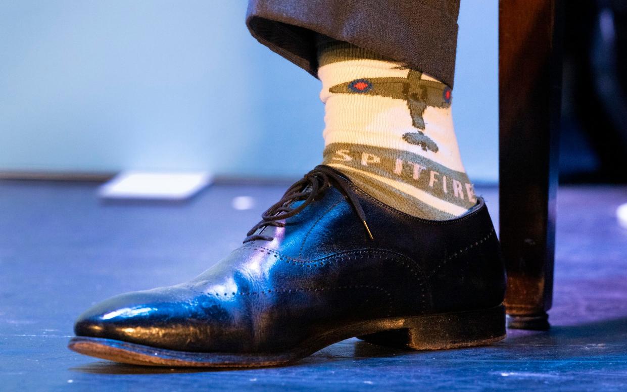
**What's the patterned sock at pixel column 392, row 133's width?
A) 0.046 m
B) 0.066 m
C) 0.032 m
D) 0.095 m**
D

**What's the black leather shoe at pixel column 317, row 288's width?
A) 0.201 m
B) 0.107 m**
B

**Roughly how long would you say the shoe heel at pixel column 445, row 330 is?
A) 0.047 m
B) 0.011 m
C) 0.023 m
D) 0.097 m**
D

